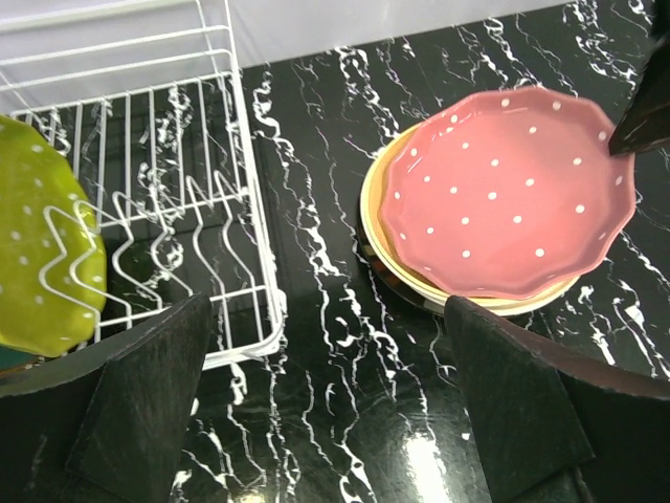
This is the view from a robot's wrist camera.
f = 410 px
Question: How far is the pink plate seen at (508, 201) displaced sideways from the gripper fingers?
[A] left: 145 millimetres [B] right: 145 millimetres
Answer: B

Question: How far is the yellow plate seen at (45, 324) displaced sideways from the gripper fingers?
[A] right: 232 millimetres [B] left: 232 millimetres
Answer: B

Question: Given the gripper's current pointing direction, how far ahead of the fingertips is the yellow plate seen at (45, 324)?
[A] 152 millimetres [B] 84 millimetres
Answer: B

